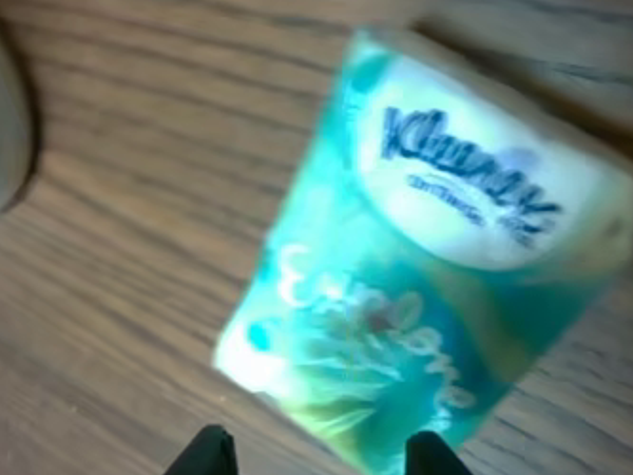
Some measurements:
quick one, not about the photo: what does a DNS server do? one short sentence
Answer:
A DNS server translates domain names into IP addresses.
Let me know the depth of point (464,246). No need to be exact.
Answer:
9 cm.
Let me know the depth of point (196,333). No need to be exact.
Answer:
17 cm.
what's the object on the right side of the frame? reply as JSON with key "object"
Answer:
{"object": "Kleenex tissue pack"}
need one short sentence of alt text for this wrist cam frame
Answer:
A blurry close-up of a teal and white packet on a wood-grain surface, with dark gripper tips at the bottom edge.
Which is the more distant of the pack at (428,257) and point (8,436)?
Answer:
Point (8,436).
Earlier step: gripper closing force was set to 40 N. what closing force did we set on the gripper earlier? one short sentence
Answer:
The gripper closing force was set to 40 N.
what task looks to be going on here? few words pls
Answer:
Probably picking up an item
